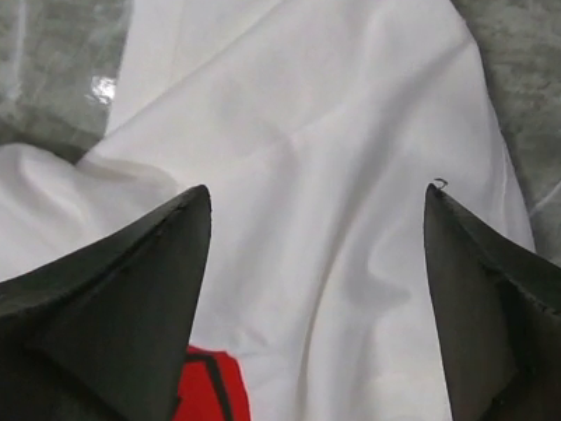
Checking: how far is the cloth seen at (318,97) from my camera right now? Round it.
Around 9 inches.
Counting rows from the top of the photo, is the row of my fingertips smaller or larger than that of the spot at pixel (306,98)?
Larger.
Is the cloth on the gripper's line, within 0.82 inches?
No.
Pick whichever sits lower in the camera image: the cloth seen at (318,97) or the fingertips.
The fingertips.
